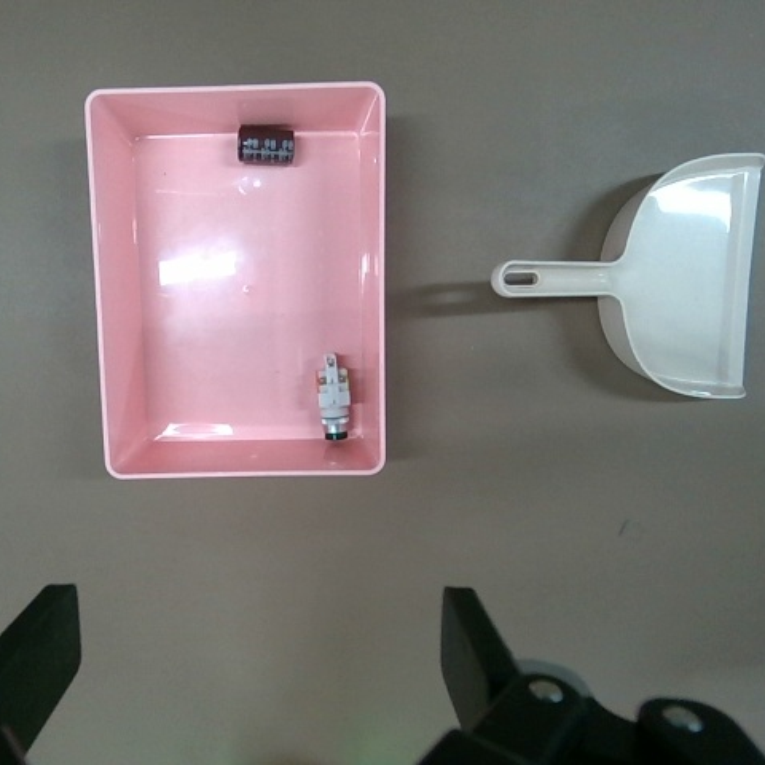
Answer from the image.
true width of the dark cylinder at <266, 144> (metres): 0.035
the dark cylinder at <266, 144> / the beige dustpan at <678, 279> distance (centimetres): 42.4
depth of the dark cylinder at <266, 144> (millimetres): 570
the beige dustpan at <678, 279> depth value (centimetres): 60.7
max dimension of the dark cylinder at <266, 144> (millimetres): 51
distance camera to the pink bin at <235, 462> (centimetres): 55.5
